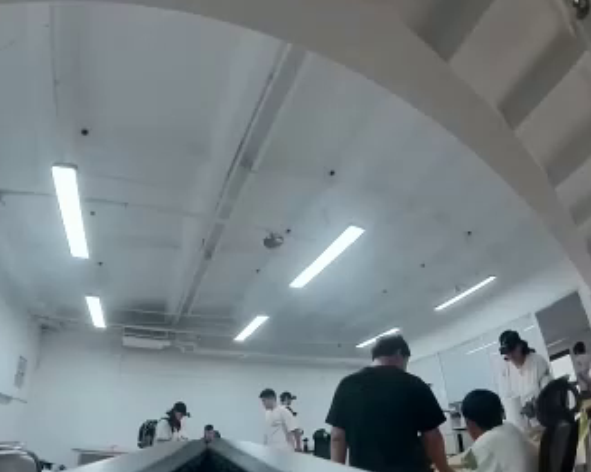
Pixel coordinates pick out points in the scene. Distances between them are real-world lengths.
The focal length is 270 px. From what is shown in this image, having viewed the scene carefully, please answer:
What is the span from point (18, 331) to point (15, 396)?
4.185ft

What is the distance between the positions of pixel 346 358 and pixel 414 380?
5985 millimetres

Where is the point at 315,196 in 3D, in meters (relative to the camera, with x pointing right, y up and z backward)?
(0.249, 0.493, -3.562)

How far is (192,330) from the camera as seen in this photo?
16.691 ft

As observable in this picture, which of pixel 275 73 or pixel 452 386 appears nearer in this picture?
pixel 275 73

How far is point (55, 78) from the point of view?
161.0 cm

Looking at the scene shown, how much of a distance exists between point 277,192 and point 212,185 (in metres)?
0.823

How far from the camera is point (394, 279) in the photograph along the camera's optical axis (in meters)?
5.566

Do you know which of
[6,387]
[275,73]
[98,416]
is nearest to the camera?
[275,73]

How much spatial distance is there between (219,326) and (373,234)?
3.636 m

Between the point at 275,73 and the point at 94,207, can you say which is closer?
the point at 275,73

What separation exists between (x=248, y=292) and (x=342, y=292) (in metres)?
1.942

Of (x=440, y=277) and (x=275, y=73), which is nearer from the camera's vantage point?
(x=275, y=73)

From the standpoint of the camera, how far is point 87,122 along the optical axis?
197.6 cm

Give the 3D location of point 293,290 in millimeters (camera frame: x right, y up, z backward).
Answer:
(-13, -1041, -5332)

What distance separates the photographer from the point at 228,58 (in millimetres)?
2007

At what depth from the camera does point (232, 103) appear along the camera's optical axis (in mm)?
2287

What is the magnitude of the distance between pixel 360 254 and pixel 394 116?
2.368 m

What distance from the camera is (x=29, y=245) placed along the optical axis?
2.685 metres

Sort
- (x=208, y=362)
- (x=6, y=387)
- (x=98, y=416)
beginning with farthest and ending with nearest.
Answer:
(x=208, y=362), (x=98, y=416), (x=6, y=387)

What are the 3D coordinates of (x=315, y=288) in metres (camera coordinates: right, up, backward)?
(0.408, -1.006, -5.406)

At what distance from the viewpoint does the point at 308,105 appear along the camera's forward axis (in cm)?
263.2

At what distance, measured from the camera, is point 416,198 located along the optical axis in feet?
12.726
